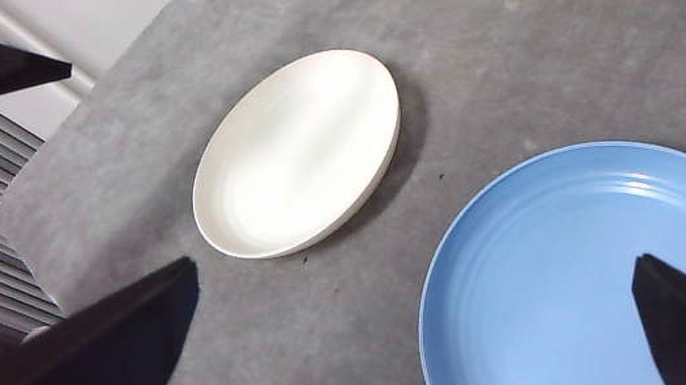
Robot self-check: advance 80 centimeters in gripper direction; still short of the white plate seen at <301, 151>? no
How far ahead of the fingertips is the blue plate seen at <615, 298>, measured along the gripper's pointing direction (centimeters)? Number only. 17
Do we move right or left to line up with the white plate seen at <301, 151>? left
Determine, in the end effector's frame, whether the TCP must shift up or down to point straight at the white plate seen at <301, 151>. down
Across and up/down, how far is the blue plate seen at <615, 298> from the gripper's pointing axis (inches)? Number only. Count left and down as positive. -4, 5
